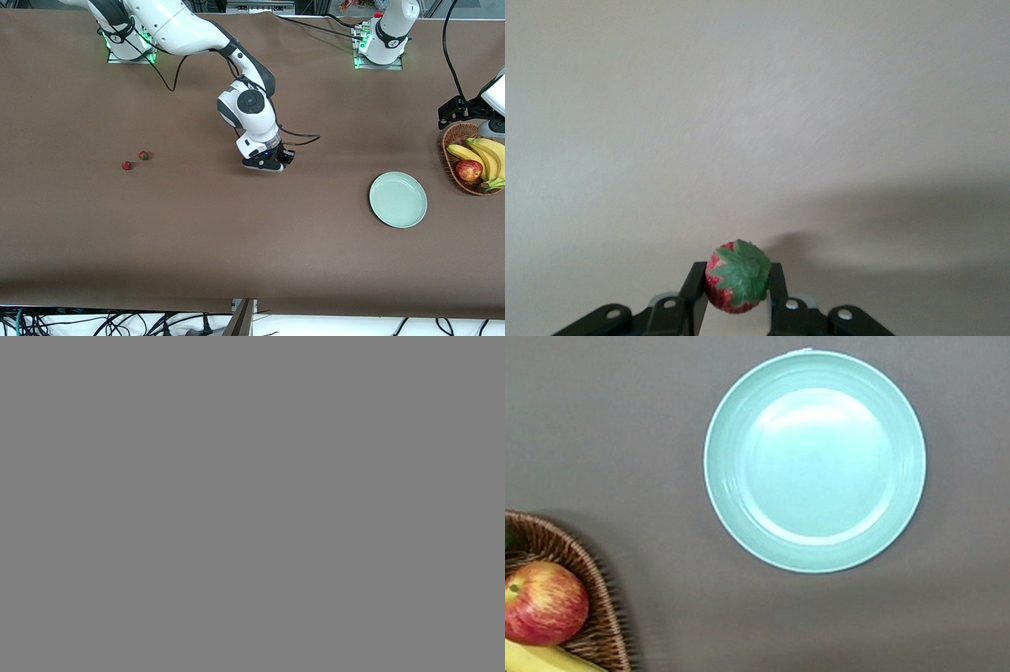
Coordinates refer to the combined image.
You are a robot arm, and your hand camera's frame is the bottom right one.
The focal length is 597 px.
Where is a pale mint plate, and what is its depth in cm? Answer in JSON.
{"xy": [815, 460], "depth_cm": 54.7}
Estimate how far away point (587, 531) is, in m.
0.564
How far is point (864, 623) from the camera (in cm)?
56.7
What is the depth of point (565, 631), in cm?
51.5
